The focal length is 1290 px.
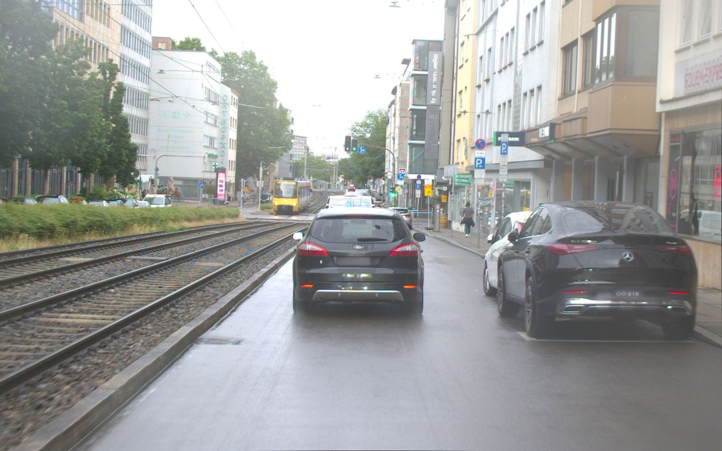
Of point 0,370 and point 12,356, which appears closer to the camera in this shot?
point 0,370

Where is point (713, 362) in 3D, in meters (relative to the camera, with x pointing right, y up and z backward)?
(3.84, -1.53, -13.95)

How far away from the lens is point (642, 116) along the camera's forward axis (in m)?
26.6

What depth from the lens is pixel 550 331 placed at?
47.5 feet

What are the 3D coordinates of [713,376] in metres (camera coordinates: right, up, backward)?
(3.29, -1.44, -11.95)

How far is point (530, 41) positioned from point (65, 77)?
31.1 meters

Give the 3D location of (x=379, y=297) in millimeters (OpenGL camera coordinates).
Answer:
(264, -981, -16542)

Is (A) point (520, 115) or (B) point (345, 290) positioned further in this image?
(A) point (520, 115)

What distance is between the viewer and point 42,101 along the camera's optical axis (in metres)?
60.3

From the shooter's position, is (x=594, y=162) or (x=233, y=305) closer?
(x=233, y=305)

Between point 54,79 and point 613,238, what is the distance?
50072 millimetres

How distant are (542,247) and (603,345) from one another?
1.29 metres

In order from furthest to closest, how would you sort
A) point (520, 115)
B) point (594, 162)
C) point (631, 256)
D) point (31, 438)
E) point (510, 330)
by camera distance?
point (520, 115) > point (594, 162) > point (510, 330) > point (631, 256) > point (31, 438)

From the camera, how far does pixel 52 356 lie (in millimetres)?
12854

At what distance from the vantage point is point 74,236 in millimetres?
38184

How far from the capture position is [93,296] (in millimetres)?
20101

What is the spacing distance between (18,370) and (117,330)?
8.36 ft

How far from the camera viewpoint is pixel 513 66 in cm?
5458

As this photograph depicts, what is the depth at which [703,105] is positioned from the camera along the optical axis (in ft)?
76.9

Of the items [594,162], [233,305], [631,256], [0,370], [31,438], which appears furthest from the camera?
[594,162]

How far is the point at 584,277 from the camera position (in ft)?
46.5

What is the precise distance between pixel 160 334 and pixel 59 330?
66.0 inches

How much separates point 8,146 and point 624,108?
3949cm
